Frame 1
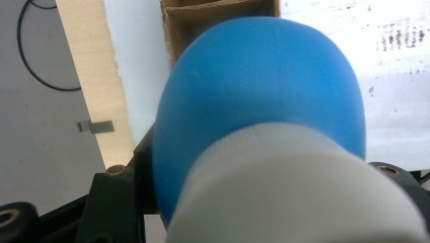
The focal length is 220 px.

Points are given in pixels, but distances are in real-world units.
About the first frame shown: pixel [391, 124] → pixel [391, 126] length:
0.4 centimetres
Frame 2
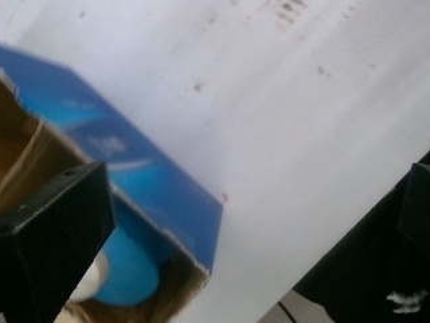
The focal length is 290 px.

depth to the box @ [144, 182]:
23.9 centimetres
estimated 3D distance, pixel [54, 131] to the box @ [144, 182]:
7.5 centimetres
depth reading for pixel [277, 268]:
37.0 centimetres
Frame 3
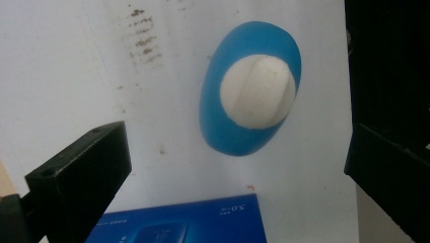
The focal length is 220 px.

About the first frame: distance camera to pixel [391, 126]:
38.1 centimetres
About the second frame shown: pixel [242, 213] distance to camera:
36.2 centimetres
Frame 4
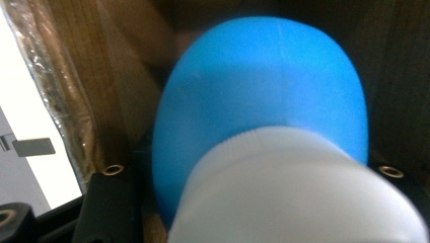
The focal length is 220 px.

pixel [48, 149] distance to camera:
26.2 centimetres
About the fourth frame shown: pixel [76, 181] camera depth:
28.1 centimetres
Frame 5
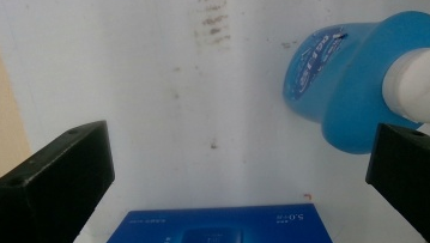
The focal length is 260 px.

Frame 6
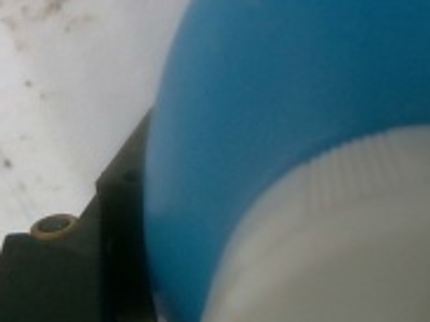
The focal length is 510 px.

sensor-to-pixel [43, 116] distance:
23.8 centimetres
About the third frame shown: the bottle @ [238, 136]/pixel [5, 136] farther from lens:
Pixel [5, 136]
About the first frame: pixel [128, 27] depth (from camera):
35.3 centimetres
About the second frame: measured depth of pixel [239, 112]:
34.4 centimetres
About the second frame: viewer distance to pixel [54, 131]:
19.5 centimetres
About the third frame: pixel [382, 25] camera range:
36.0 centimetres
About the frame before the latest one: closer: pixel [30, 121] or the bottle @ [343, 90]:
The bottle @ [343, 90]
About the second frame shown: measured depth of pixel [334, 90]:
33.4 centimetres
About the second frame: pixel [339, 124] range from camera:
33.9 centimetres
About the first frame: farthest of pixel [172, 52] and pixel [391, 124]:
Pixel [391, 124]
